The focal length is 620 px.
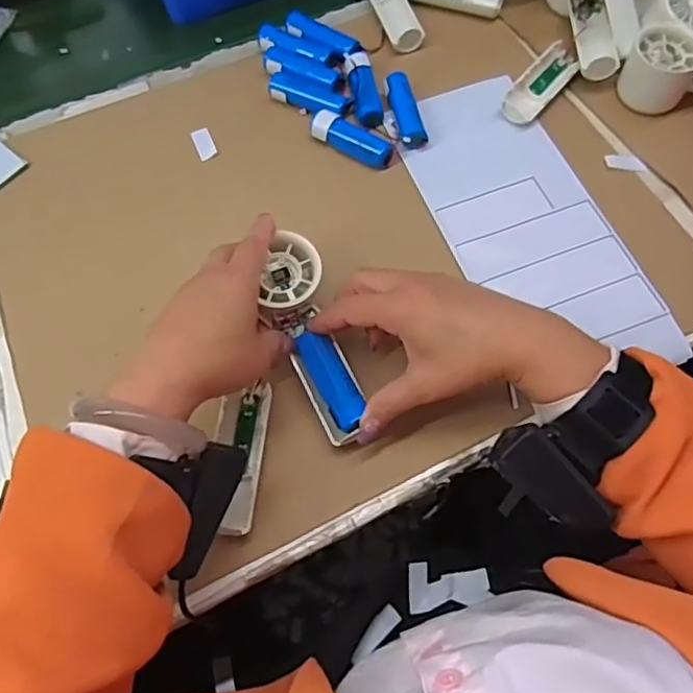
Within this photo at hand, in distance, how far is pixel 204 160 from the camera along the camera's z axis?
1.739 ft

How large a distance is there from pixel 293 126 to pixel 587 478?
37.3cm

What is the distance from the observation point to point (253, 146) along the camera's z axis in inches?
21.22

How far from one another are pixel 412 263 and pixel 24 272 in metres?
0.314

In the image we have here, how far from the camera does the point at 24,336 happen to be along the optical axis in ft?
1.557

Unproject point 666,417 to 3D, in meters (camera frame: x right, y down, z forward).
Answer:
(0.174, 0.038, 0.341)

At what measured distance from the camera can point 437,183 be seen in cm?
50.9

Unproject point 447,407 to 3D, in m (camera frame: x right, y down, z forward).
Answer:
(0.071, 0.041, 0.443)

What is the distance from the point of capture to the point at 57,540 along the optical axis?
0.937 ft

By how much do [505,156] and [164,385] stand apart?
13.84 inches

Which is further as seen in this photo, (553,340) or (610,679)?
(553,340)

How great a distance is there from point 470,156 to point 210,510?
35.0cm

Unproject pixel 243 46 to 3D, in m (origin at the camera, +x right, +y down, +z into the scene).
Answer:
(-0.099, -0.290, 0.576)

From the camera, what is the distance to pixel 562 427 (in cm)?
36.0

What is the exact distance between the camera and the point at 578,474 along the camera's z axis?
35.5 cm

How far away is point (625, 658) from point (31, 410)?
1.304ft

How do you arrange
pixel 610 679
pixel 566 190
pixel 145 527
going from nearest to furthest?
pixel 610 679
pixel 145 527
pixel 566 190

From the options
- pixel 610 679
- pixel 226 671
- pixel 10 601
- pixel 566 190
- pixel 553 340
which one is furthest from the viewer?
pixel 226 671

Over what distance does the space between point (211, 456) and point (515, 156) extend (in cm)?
35.1

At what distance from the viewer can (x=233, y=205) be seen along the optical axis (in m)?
0.534

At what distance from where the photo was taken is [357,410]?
41.2cm

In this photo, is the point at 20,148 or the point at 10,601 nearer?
the point at 10,601
